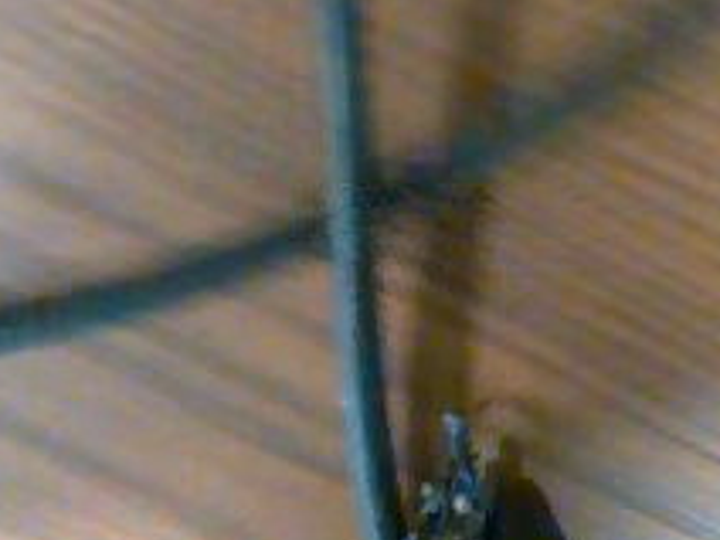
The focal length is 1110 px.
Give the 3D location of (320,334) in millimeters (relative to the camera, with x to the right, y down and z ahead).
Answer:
(-3, 6, 105)

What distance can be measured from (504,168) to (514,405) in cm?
2.2

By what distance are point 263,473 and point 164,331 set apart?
1.6cm

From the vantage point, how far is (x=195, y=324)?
106mm

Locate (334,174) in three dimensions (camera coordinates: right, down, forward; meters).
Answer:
(-0.002, -0.009, 0.102)

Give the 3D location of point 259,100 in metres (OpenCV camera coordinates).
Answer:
(-0.009, -0.016, 0.102)

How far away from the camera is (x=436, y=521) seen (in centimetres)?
9.8

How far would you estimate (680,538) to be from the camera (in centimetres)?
10.2

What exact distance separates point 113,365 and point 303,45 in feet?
0.113

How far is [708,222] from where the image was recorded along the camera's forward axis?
9.8 cm

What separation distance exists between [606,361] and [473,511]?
2.3 cm

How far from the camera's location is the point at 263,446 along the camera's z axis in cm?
10.7

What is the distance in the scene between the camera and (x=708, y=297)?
0.099 metres

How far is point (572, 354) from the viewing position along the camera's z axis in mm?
101

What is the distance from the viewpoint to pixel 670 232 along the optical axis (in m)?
0.098

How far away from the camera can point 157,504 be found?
10.9cm

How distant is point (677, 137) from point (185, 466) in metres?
0.055

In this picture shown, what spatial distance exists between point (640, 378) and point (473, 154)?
26 mm
